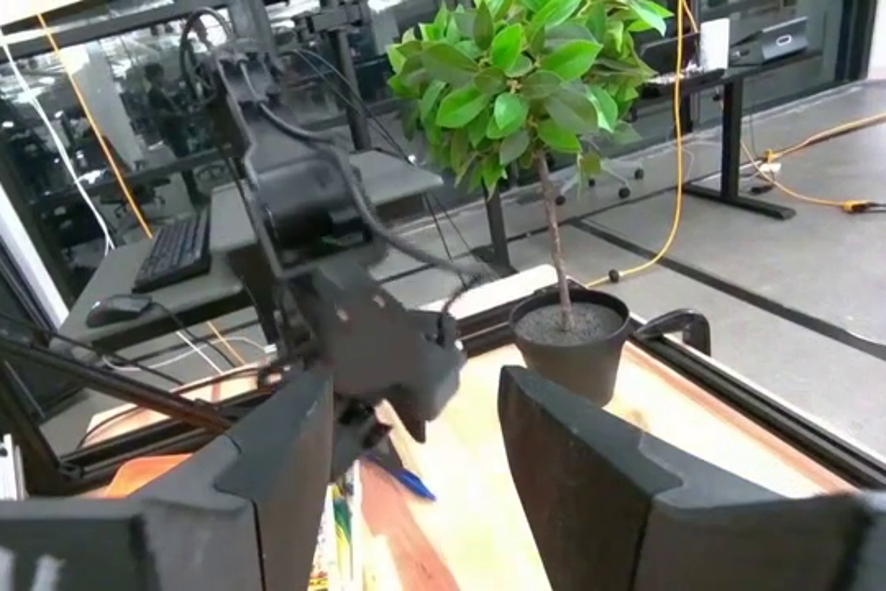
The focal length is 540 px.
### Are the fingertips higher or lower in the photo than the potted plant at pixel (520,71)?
lower

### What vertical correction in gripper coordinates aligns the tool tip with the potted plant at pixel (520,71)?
0.072 m up

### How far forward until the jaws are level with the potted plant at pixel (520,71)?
0.315 m

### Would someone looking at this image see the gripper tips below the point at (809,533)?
no

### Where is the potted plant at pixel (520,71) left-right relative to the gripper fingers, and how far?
0.094 m right

